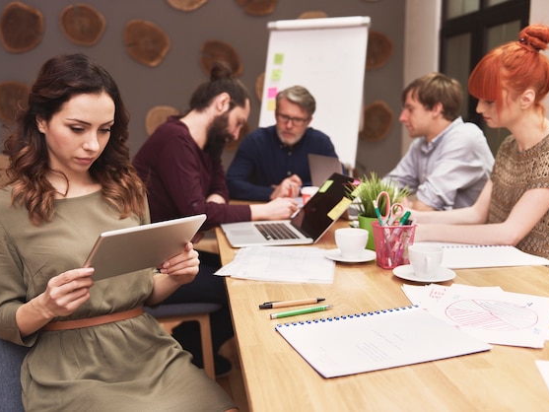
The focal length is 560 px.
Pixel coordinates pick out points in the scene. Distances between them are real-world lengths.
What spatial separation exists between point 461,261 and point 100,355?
89 centimetres

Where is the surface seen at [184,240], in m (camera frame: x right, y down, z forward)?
(-0.19, 0.08, 1.22)

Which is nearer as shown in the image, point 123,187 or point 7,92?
point 123,187

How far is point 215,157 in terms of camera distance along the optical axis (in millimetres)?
2333

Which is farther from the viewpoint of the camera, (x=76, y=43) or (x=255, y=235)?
(x=76, y=43)

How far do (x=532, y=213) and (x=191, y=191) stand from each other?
1.12 m

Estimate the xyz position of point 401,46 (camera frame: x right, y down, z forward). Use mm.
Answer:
(988, -1237, 4356)

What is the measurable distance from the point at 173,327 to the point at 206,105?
101 cm

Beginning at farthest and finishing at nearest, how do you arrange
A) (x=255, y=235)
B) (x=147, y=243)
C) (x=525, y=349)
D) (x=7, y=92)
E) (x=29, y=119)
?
(x=7, y=92) → (x=255, y=235) → (x=29, y=119) → (x=147, y=243) → (x=525, y=349)

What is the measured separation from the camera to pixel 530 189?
63.6 inches

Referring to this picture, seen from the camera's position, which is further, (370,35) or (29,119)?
(370,35)

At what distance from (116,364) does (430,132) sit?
1.89m

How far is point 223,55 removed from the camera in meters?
4.20

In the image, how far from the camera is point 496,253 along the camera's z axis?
1.49 meters

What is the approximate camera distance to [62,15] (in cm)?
402

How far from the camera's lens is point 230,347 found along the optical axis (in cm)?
260

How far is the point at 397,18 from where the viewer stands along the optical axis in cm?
431

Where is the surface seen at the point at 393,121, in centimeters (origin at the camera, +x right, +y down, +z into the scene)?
(95, -67, 445)

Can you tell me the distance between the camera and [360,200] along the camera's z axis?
1599mm

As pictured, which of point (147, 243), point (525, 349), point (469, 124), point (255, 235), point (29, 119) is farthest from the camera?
point (469, 124)

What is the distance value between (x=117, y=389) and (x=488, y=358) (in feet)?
2.35

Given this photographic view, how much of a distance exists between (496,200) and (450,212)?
153mm

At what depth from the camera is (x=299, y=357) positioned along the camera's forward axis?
2.97 ft
